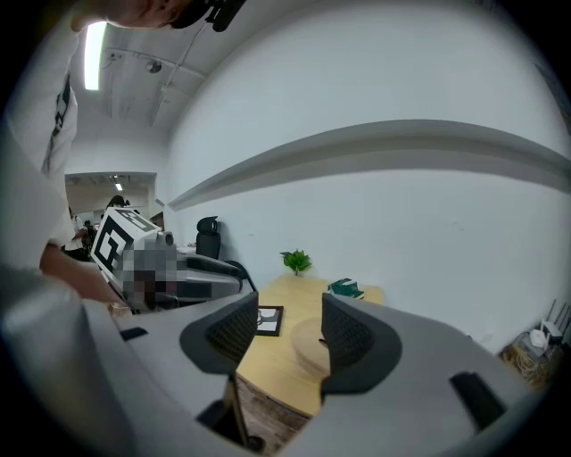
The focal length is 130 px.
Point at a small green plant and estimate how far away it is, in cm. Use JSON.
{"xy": [296, 261], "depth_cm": 80.0}
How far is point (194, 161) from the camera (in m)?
1.229
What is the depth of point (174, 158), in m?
1.722
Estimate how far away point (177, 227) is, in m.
2.229
